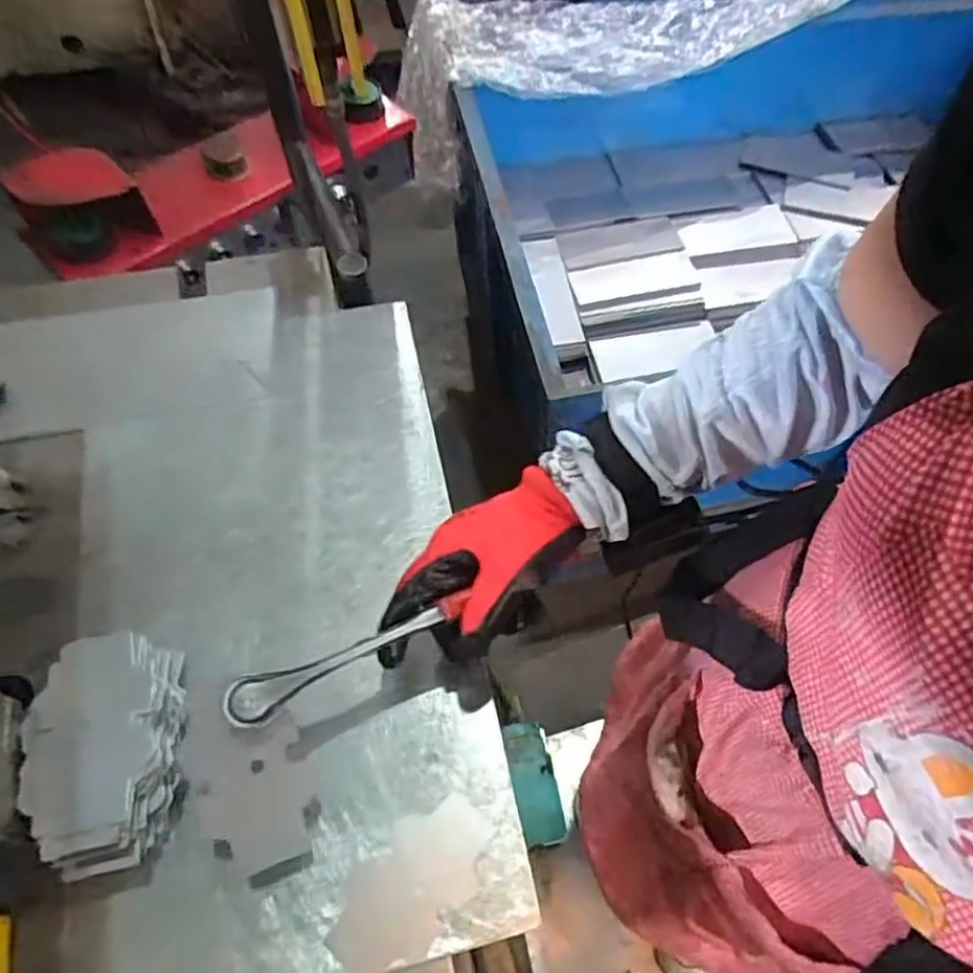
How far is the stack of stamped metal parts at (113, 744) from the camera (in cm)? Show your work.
Endpoints: (109, 634), (97, 878)
Real size ≈ 14.1 cm
Apparent size = √((109 - 97)² + (878 - 634)²) = 244 px
Focal length ≈ 730 px
Distance = focal length · real size / apparent size = 730 · 14.1 / 244 = 42.2 cm
